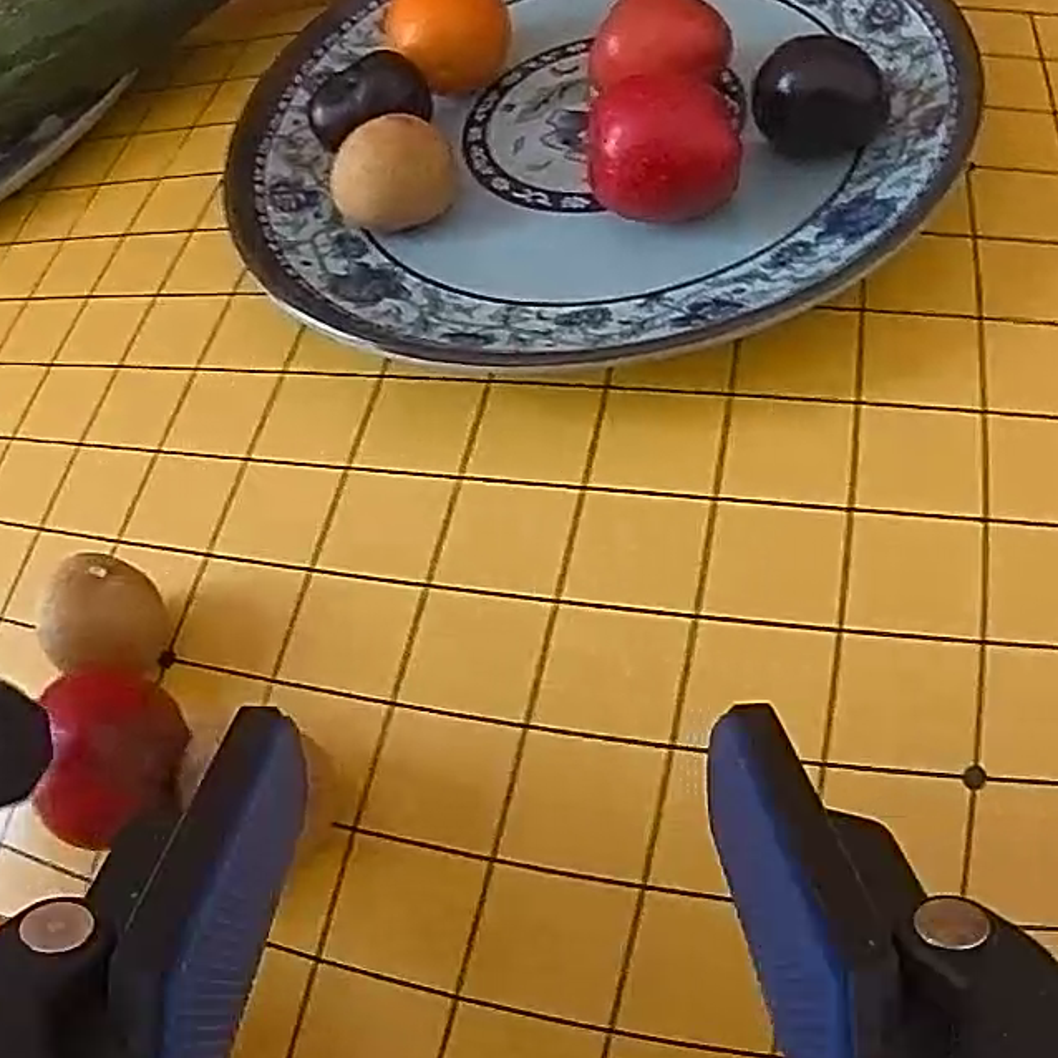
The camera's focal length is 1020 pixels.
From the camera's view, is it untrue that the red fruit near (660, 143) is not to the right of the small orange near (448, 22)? yes
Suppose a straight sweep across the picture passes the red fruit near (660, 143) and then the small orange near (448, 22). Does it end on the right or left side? left
